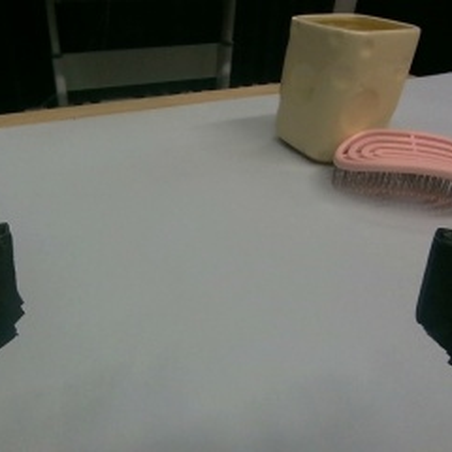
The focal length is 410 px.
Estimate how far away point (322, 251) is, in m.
0.265
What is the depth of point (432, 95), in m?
0.546
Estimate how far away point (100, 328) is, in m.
0.209
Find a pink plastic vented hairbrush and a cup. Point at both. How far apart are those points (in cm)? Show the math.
Pink plastic vented hairbrush: pixel (407, 164), depth ≈ 29.7 cm
Cup: pixel (349, 55), depth ≈ 30.8 cm
Offset in the image plane ≈ 9.3 cm
Depth offset = 30.8 - 29.7 = 1.1 cm
Straight-line distance = √(offset in the image plane² + depth offset²) = √(9.3² + 1.1²) = 9.4 cm
